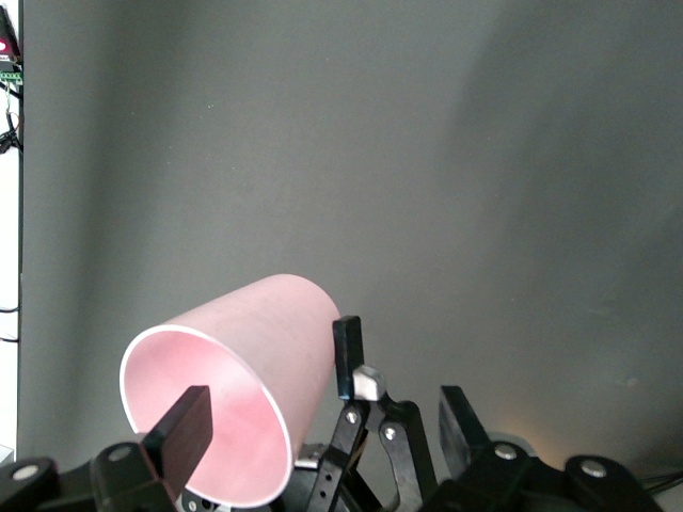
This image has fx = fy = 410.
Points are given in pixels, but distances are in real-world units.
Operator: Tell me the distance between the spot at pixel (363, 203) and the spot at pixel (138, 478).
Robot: Close to 0.477 m.
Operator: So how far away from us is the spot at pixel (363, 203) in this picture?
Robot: Around 0.552 m.
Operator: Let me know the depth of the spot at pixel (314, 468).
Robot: Somewhere near 0.207 m.
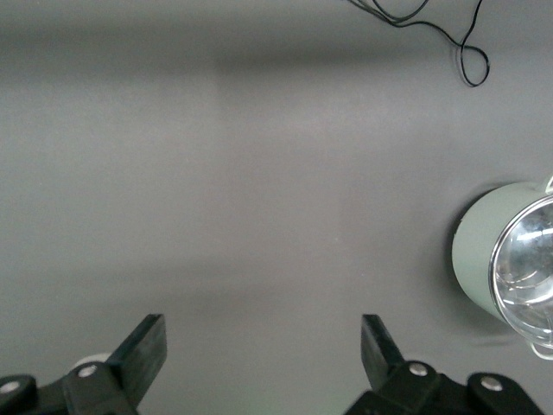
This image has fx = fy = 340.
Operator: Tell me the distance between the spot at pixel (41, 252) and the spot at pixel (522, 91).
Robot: Close to 0.930 m.
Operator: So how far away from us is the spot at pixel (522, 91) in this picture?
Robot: Around 0.587 m.
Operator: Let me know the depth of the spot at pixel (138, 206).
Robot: Somewhere near 0.616 m.
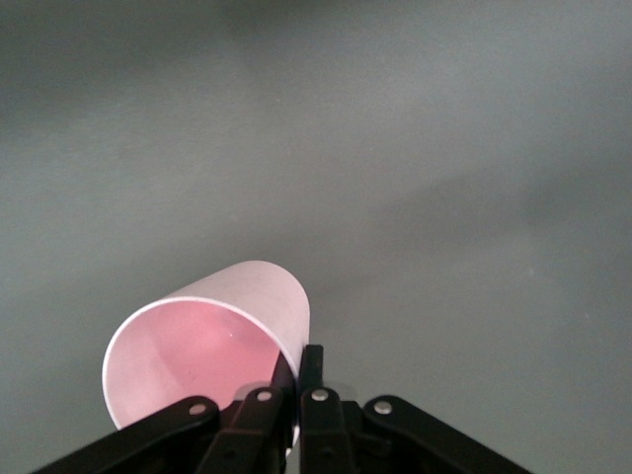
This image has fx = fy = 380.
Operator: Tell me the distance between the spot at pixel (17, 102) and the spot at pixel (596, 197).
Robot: Close to 0.560 m.
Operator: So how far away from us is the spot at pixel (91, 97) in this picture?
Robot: Around 0.345 m.
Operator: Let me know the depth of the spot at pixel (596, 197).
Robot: Somewhere near 0.379 m.
